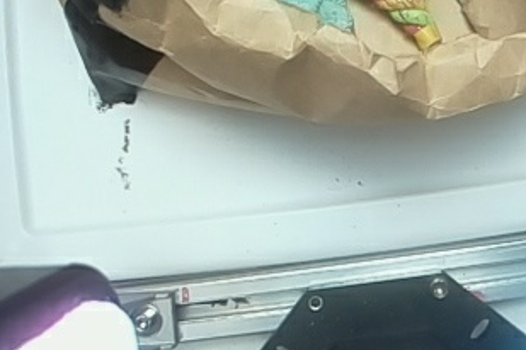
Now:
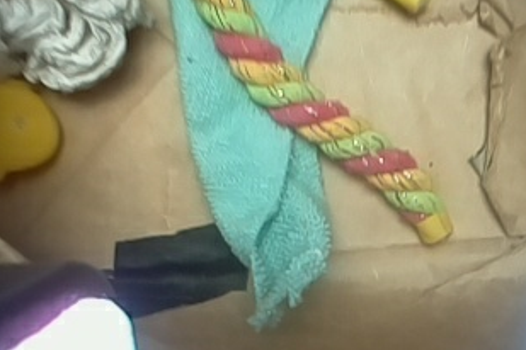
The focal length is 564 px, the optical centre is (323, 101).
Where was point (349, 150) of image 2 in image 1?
out of view
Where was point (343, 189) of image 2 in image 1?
[361, 15]
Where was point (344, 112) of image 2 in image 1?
out of view
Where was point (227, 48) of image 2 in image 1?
out of view
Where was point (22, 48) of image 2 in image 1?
out of view
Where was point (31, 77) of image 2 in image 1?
out of view
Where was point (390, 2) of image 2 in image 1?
out of view
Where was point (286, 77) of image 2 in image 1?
out of view
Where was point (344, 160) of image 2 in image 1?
out of view
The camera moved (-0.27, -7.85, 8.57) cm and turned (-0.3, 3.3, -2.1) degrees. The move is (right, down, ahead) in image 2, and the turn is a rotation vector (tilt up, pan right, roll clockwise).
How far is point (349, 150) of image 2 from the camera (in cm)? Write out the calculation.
Match in image 1: out of view, so can't triangulate
Depth ≈ 19.7 cm
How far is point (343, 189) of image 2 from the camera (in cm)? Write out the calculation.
Match in image 1: (361, 15)
Lens distortion: small
With the camera's turn undone = (361, 15) rotated by (0.3, -3.3, 2.1) degrees = (332, 13)
Shift in y = 13 − 189 = -176 px
Pixels from centre = 13 − 101 = -88 px
Depth = (focal length × move down − pixels from centre × move ahead) ÷ shift = (564 × (-7.85) − (-88) × 8.57) ÷ (-176) = (-4427.4 − (-754.16)) ÷ (-176) = -3673.24 ÷ (-176) = 20.9 cm
